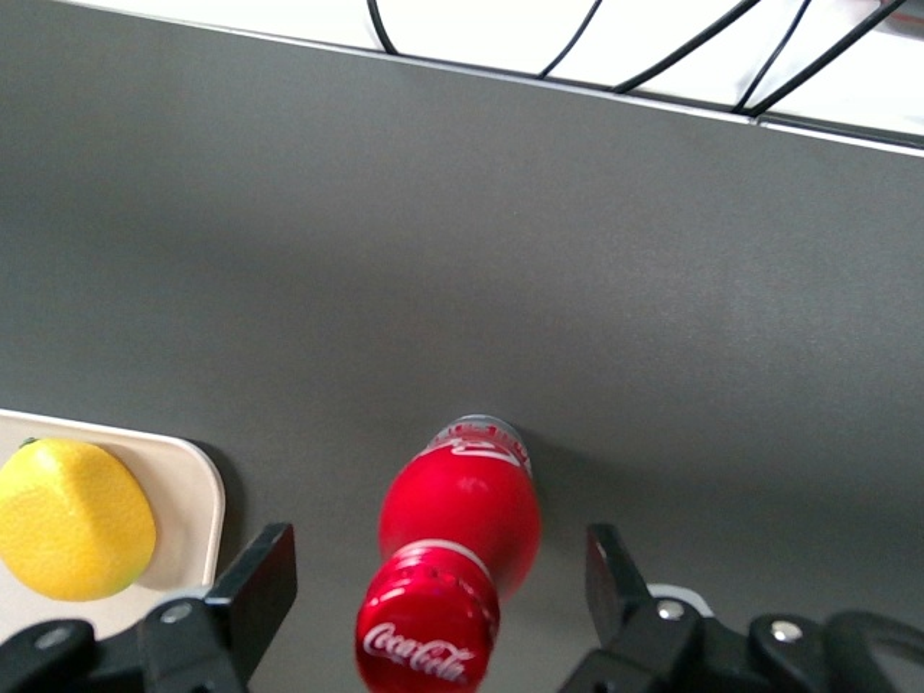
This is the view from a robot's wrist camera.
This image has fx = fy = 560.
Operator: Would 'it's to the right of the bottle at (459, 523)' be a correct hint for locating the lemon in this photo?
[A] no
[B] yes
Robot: [A]
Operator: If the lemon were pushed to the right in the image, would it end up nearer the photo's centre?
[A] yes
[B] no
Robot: [A]
